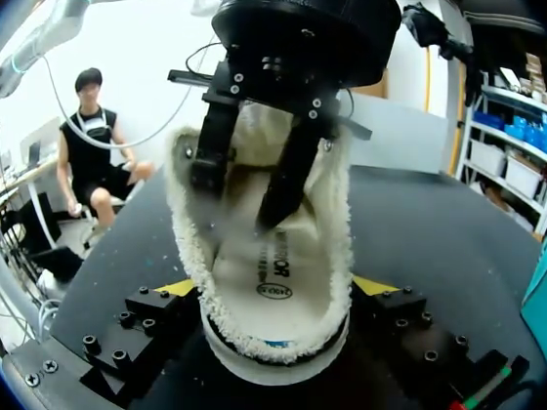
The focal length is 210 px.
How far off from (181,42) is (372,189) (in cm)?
172.9

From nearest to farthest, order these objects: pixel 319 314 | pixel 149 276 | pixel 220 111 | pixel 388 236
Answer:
1. pixel 319 314
2. pixel 220 111
3. pixel 149 276
4. pixel 388 236

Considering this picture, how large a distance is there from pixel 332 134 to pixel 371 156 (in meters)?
0.308

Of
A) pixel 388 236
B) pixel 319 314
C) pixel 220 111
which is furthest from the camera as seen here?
pixel 388 236

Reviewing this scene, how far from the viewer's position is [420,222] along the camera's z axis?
201 millimetres

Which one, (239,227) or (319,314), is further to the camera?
(239,227)

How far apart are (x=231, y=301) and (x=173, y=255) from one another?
0.295 ft

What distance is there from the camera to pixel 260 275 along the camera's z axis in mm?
108

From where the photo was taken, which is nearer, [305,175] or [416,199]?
[305,175]

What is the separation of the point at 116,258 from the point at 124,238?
3.1 centimetres

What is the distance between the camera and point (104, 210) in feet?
3.105

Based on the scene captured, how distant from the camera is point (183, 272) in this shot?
137 millimetres

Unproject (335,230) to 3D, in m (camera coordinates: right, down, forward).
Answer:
(0.029, 0.012, 0.094)

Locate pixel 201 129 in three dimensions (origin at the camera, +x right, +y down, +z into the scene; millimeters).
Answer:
(-44, -46, 115)

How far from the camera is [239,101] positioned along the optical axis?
0.347 ft

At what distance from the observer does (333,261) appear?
0.283ft

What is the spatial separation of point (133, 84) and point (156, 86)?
0.798 ft

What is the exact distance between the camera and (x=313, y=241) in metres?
0.134

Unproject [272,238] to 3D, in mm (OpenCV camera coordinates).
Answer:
(-1, 23, 139)

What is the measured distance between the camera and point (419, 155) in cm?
36.6

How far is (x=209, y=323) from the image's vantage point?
0.234ft

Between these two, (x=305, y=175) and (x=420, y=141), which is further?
(x=420, y=141)

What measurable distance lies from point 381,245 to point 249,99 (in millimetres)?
160
